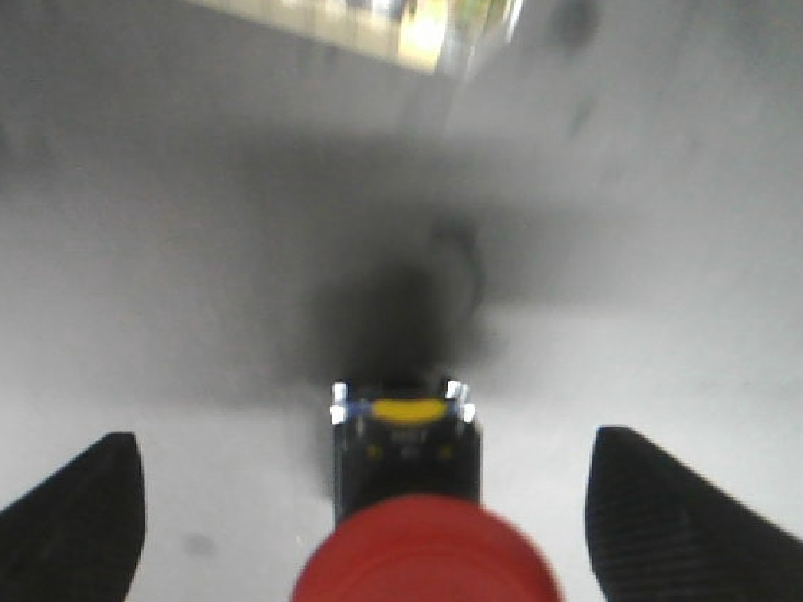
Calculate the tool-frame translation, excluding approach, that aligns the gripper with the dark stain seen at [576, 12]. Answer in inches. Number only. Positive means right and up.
1.8, 2.9
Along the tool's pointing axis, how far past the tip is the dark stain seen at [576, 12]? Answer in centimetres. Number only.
6.6
